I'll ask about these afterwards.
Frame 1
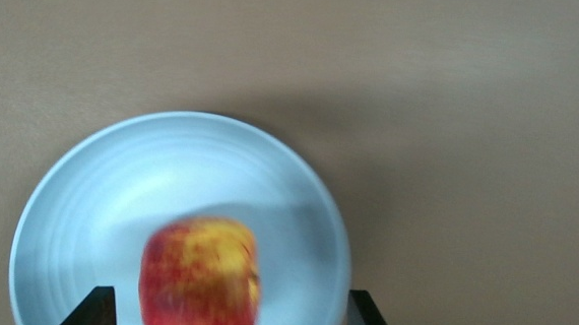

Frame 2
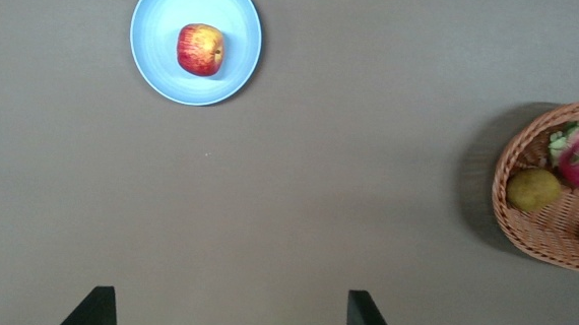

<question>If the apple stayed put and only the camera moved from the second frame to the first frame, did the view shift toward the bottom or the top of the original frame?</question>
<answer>The top.</answer>
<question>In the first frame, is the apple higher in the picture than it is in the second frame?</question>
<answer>No.</answer>
